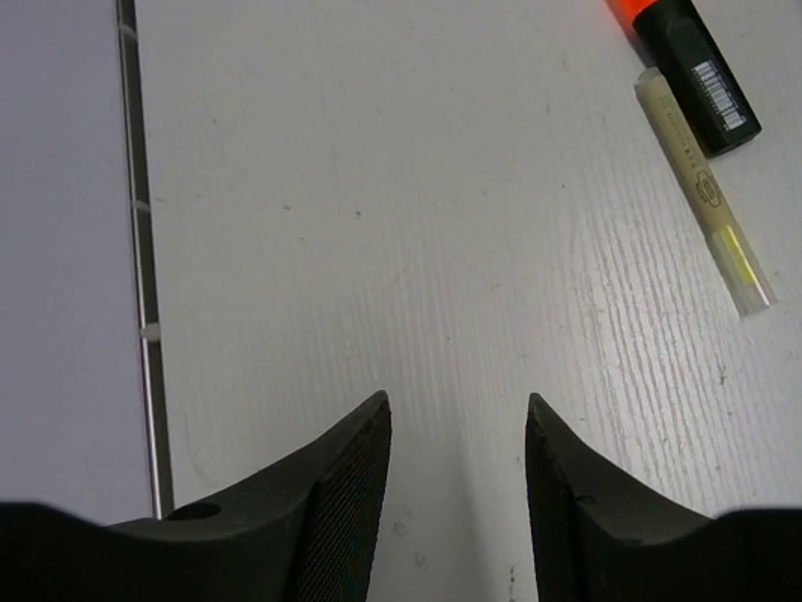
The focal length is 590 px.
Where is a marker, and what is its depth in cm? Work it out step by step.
Pixel: (665, 18)
Opposite edges: (659, 67), (710, 38)
Apparent size = sqrt((710 - 659)^2 + (67 - 38)^2) = 59 px
True size: about 2.5 cm
Distance from the camera = focal length * true size / apparent size = 590 * 2.5 / 59 = 25.0 cm
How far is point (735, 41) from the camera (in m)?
0.27
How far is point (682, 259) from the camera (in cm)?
25.9
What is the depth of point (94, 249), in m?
0.28
